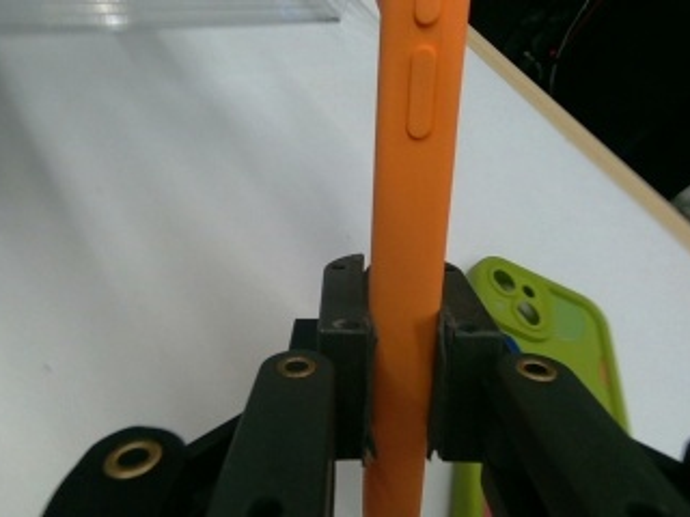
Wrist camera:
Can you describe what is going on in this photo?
A black two-fingered gripper is holding an orange phone case upright, edge-on to the camera, above a white surface. A lime-green phone case lies on the surface to the right, partly behind the gripper. Part of a clear plastic object shows at the top left, and the area beyond the table's edge is dark.

Which has the lower depth value, the orange case at 415,162 or the green case at 546,324?
The orange case

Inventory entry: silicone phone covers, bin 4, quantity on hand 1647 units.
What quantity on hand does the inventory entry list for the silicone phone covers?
The entry lists 1647 units on hand.

Roughly how far is the green case at 546,324 from the orange case at 415,162 in the actual scene in cm?
17cm

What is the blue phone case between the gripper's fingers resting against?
The case between the gripper's fingers is orange, not blue, and it is held between the two black jaws.

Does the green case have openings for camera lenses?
Yes, there are openings for camera lenses near its top.

